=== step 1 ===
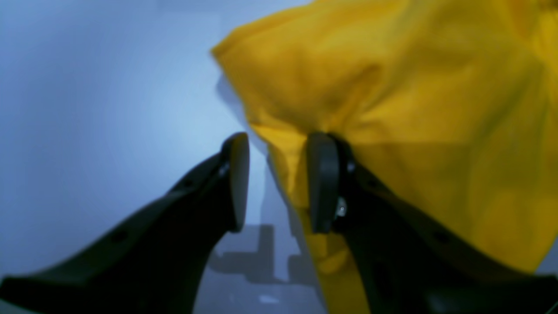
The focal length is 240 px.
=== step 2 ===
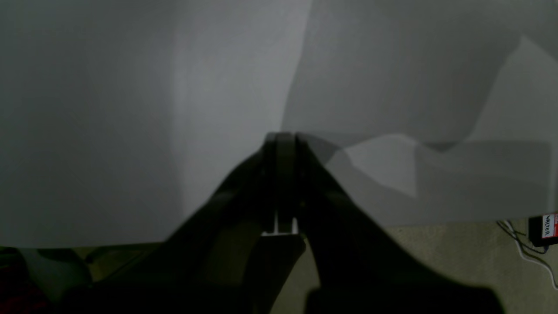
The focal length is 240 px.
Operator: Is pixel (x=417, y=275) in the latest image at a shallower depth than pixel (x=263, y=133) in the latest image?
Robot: yes
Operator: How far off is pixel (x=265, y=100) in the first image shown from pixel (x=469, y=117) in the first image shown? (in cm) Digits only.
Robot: 10.8
